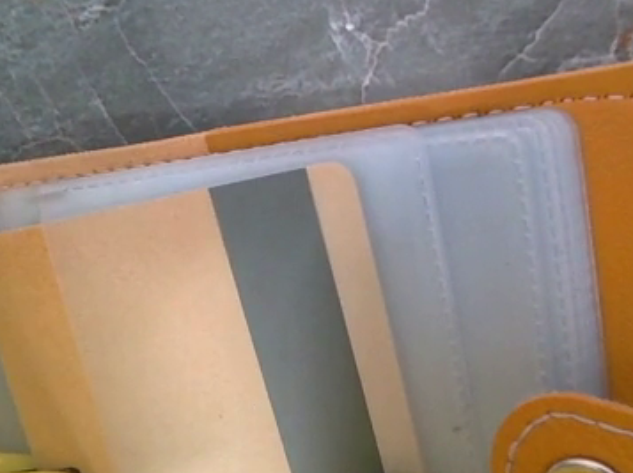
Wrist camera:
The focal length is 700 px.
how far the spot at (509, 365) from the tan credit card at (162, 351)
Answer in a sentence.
I get 4.5 centimetres.
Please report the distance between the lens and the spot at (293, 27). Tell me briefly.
Estimated at 8.9 centimetres.
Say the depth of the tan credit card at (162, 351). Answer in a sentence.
The tan credit card at (162, 351) sits about 9.4 centimetres away.
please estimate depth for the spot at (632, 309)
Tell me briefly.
Estimated at 7.5 centimetres.
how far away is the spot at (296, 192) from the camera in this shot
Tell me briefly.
About 8.4 centimetres.
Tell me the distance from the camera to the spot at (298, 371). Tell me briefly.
8.8 centimetres.
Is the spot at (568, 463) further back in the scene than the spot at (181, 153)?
No.
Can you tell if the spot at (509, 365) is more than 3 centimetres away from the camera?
Yes.
